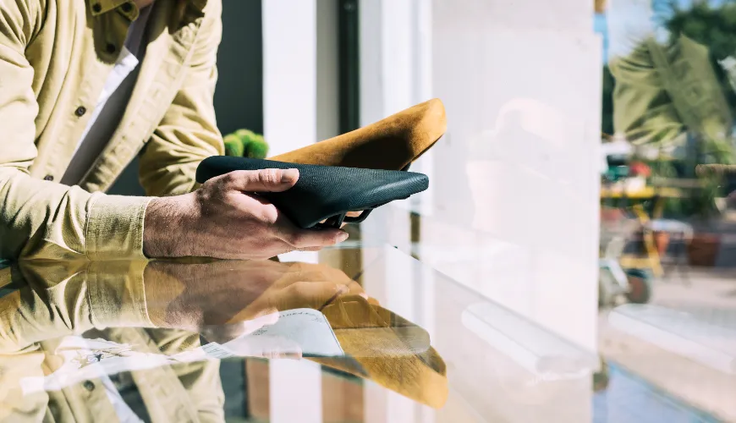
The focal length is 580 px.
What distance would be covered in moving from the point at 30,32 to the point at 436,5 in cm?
216

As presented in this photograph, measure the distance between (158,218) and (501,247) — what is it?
260 cm

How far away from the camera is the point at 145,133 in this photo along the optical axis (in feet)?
2.93

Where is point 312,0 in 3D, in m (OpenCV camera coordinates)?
(-0.27, -1.01, 2.78)

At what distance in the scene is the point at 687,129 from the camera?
260 cm

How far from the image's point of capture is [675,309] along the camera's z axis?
9.65ft

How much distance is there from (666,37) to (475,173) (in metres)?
0.96

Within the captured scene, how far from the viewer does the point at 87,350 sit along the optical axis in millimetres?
258

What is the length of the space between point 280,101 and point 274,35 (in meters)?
0.30

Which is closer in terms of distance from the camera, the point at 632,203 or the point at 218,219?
the point at 218,219

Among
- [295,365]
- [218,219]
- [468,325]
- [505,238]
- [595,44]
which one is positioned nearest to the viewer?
[295,365]

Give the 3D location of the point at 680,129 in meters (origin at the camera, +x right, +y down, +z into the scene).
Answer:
(1.43, -0.38, 2.64)

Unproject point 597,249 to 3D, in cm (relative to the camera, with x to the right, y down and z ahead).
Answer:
(111, 18, 279)

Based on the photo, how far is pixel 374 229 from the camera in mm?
2572

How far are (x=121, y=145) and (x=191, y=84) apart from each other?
0.55 ft

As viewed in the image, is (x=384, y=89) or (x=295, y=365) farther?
(x=384, y=89)

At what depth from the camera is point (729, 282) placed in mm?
3215

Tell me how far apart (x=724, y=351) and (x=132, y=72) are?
0.82m

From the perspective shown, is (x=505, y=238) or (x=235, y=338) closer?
(x=235, y=338)

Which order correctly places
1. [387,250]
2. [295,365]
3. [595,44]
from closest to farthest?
[295,365], [387,250], [595,44]

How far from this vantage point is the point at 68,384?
0.21m

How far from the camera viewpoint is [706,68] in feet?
7.72

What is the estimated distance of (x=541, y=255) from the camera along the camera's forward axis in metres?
2.77
